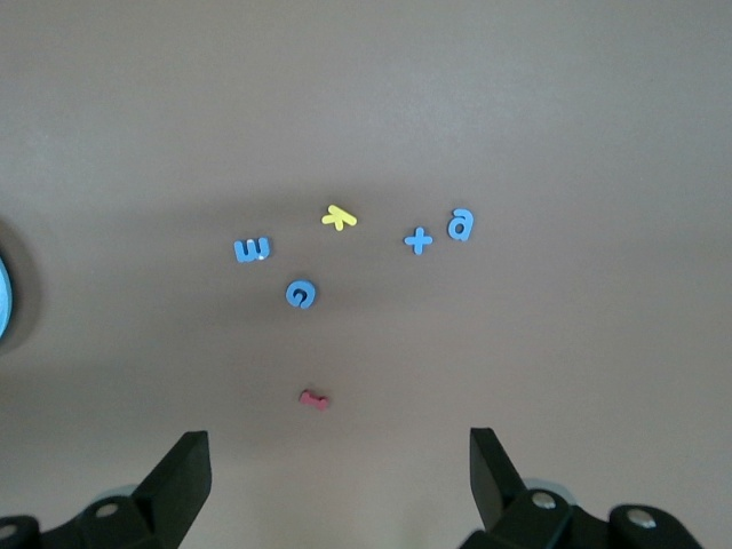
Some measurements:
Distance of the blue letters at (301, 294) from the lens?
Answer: 50 cm.
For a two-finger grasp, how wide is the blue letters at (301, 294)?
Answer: 3 cm.
